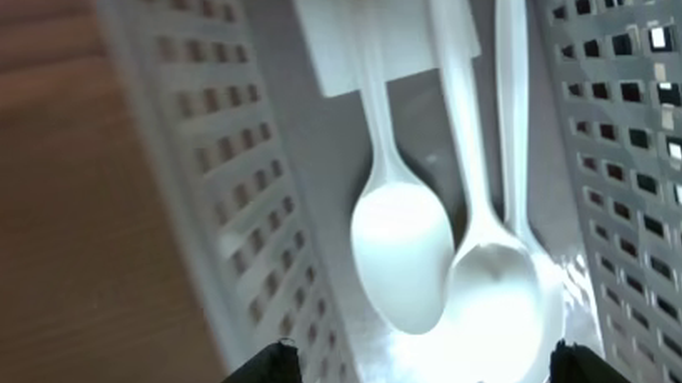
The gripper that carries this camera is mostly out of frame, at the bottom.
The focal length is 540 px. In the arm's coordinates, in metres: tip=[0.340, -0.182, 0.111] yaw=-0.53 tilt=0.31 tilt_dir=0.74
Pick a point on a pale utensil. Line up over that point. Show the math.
Pale utensil: pixel (401, 223)
Where the gripper would land: (391, 219)
Error right in the image ~ 0.003 m
Error up in the image ~ -0.002 m
Image right, in the arm's axes = (cos(yaw), sin(yaw)) = (cos(-0.53), sin(-0.53)) = (0.863, -0.506)
Image up, in the arm's axes = (-sin(yaw), cos(yaw)) = (0.506, 0.863)
Move = error right * image right + error up * image up = 0.003 * (0.863, -0.506) + (-0.002) * (0.506, 0.863) = (0.002, -0.003) m
Target = tip + move = (0.340, -0.182) + (0.002, -0.003) = (0.342, -0.185) m
Distance to move = sqrt(0.002**2 + (-0.003)**2) = 0.004 m
Lined up to begin with (within 0.02 m)? 0.004 < 0.02, so yes
